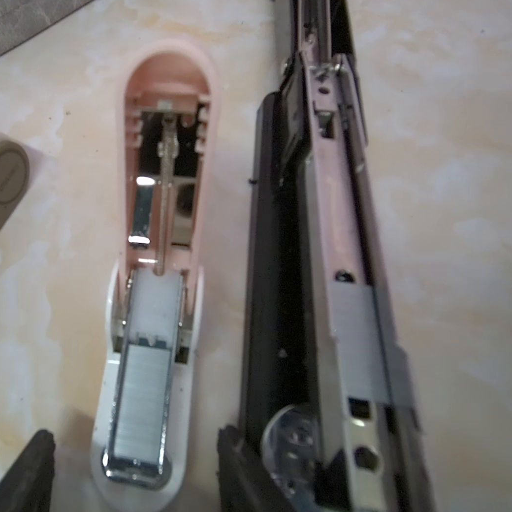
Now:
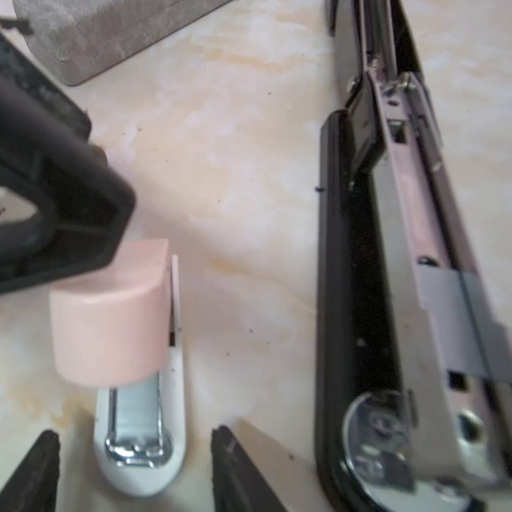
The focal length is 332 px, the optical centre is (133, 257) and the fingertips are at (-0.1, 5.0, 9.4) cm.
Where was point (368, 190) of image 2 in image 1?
[296, 187]
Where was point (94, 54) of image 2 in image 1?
[12, 21]
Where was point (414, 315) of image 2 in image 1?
[325, 339]
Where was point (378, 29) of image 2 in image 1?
out of view
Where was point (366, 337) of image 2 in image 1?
[288, 348]
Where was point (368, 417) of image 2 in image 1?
[287, 430]
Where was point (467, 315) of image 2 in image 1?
[376, 335]
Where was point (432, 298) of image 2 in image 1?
[343, 319]
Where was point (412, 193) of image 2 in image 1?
[335, 197]
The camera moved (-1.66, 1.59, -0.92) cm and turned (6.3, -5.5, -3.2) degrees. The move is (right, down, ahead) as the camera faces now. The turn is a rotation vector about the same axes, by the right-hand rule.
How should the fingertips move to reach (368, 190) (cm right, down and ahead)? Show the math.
Same point in image 1: (296, 187)
Lens distortion: small
With the camera's turn undone = (296, 187) rotated by (-6.3, 5.5, 3.2) degrees = (337, 232)
Parallax in y = 232 - 190 = 42 px
Pixels from centre = 232 - 257 = -25 px
Depth = (focal length × move down - pixels from centre × move ahead) / parallax = (332 × 1.59 - (-25) × (-0.92)) / 42 = (527.88 - 23) / 42 = 504.88 / 42 = 12.0 cm
Right of the camera = (x - centre x) × depth / focal length = (368 - 133) × 12.0 / 332 = 8.5 cm
Down from the camera = (y - centre y) × depth / focal length = (190 - 257) × 12.0 / 332 = -2.4 cm
From the fingertips = (right, down, depth) - fingertips = (8.5, -2.4, 12.0) - (-0.1, 5.0, 9.4) = (8.6, -7.4, 2.6) cm
Between the fingers? no
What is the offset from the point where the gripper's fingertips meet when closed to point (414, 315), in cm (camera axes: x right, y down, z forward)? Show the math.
Same point in image 1: (325, 339)
Lens distortion: small
With the camera's turn undone = (325, 339) rotated by (-6.3, 5.5, 3.2) degrees = (372, 399)
Parallax in y = 399 - 315 = 84 px
Pixels from centre = 399 - 257 = 142 px
Depth = (focal length × move down - pixels from centre × move ahead) / parallax = (332 × 1.59 - 142 × (-0.92)) / 84 = (527.88 - (-130.64)) / 84 = 658.52 / 84 = 7.8 cm
Right of the camera = (x - centre x) × depth / focal length = (414 - 133) × 7.8 / 332 = 6.6 cm
Down from the camera = (y - centre y) × depth / focal length = (315 - 257) × 7.8 / 332 = 1.4 cm
From the fingertips = (right, down, depth) - fingertips = (6.6, 1.4, 7.8) - (-0.1, 5.0, 9.4) = (6.7, -3.6, -1.6) cm
Between the fingers? no
